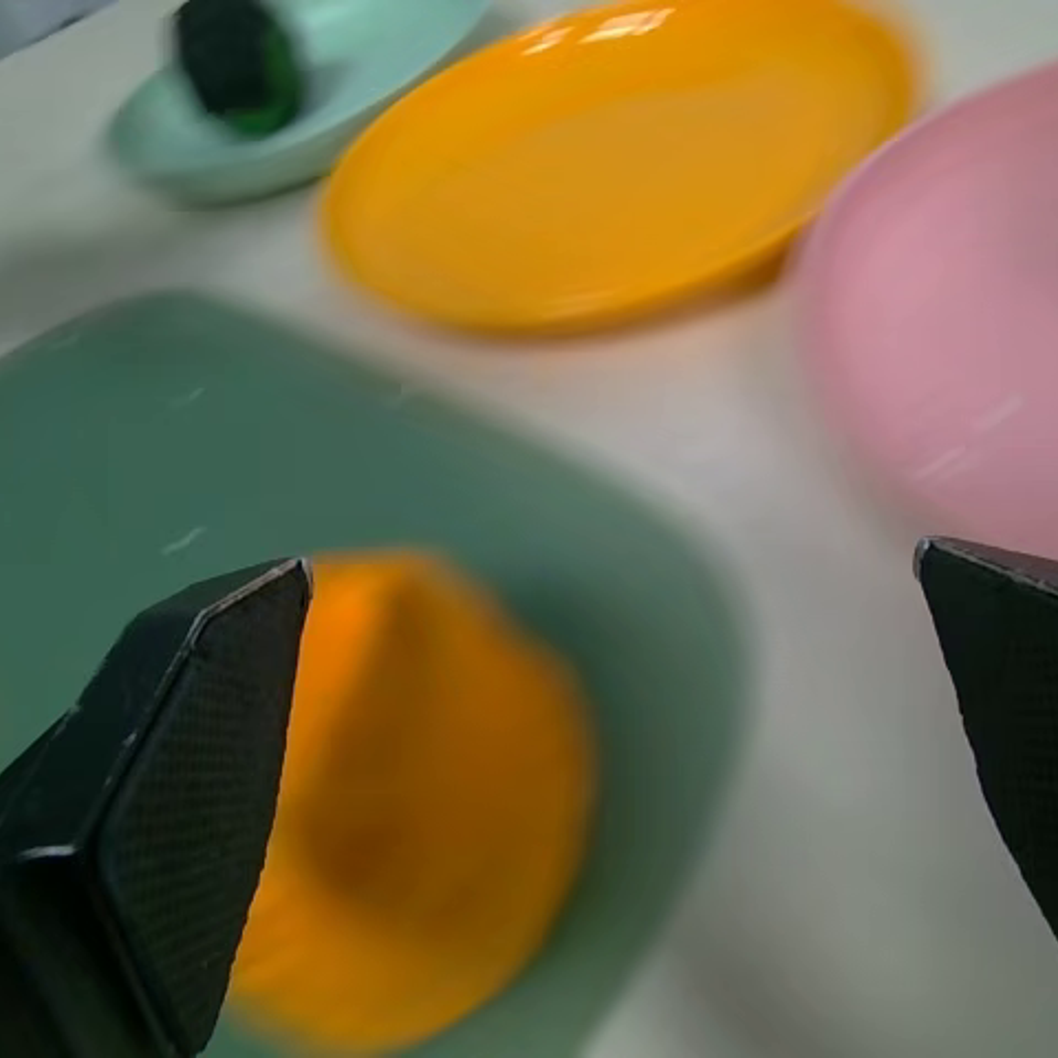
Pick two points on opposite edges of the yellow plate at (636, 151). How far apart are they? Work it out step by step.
True span ≈ 19.5 cm
Edge pixels: (342, 265), (907, 47)
Span in pixels = √((907 − 342)² + (265 − 47)²) = 606 px
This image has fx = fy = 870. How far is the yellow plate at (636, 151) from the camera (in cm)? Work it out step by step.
Depth = focal length × true span / span in pixels = 870 × 19.5 / 606 = 28.0 cm
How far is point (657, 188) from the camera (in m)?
0.279
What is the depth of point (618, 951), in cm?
14.0
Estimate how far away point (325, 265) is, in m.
0.317
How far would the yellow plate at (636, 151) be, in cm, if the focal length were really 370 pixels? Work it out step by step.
Depth = focal length × true span / span in pixels = 370 × 19.5 / 606 = 11.9 cm
